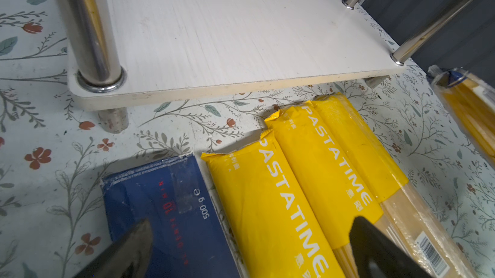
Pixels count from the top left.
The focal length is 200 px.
The displacement from the fingertips to the yellow bag located at (284, 246) in the end-effector frame is 3.0 cm to the right, 8.6 cm down and 4.6 cm forward.
From the hand's current position, the spaghetti box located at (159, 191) is to the left.
The spaghetti box lies ahead of the gripper tips, along the gripper axis, by 5.1 cm.
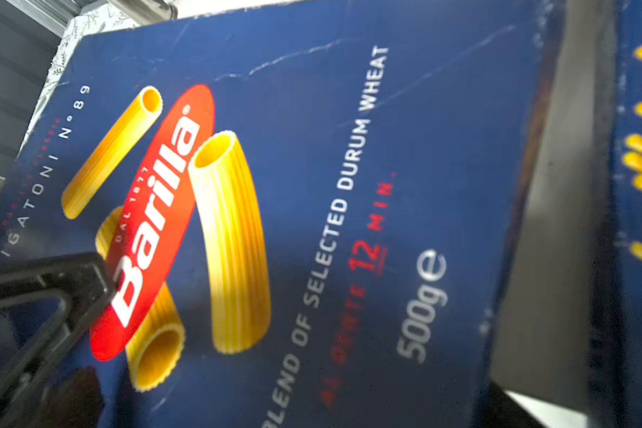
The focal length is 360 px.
The displacement from the fingertips to the blue Barilla spaghetti box located at (285, 160) in the end-effector frame is 0.4 cm to the right, 4.9 cm up and 2.7 cm forward.
